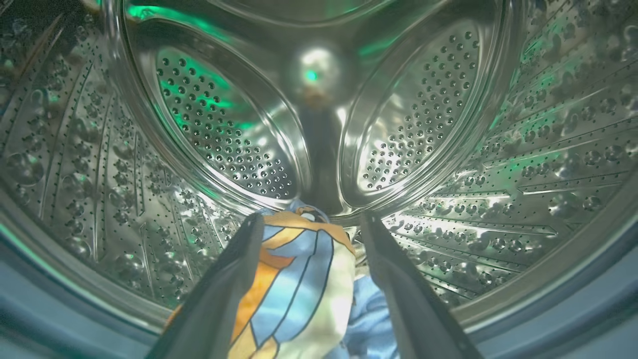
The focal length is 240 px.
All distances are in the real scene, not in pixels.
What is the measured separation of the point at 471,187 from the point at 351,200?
7.35 inches

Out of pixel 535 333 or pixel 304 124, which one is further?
pixel 304 124

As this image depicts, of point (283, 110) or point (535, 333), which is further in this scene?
point (283, 110)

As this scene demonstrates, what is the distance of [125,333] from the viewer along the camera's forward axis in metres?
0.137

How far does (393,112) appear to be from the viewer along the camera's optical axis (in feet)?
1.217

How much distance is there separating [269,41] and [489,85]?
300mm

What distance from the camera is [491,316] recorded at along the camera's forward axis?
15.5cm

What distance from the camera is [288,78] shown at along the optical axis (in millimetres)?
328

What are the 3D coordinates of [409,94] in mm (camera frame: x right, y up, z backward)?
(134, 141, -357)

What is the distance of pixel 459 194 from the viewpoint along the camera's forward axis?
1.146 ft

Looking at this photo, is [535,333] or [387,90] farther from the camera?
[387,90]

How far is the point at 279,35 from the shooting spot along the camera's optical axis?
293 mm

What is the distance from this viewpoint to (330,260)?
0.147m

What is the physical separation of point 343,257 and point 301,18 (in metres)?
0.276

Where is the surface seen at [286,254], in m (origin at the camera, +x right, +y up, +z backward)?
(-0.018, -0.036, -0.140)

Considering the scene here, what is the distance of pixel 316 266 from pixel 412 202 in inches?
12.80

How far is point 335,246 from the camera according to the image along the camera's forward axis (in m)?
0.155
